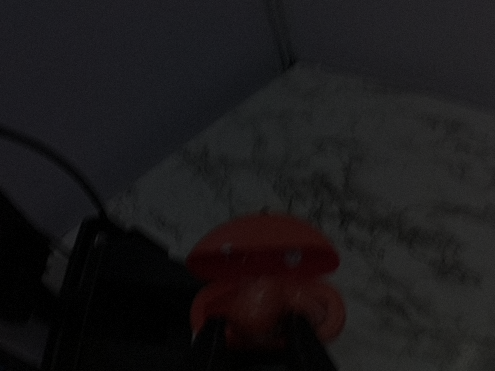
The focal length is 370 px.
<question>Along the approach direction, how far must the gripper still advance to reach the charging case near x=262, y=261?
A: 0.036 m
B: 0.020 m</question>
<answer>B: 0.020 m</answer>
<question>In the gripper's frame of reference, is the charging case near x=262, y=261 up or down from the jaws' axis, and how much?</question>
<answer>0.008 m up.</answer>
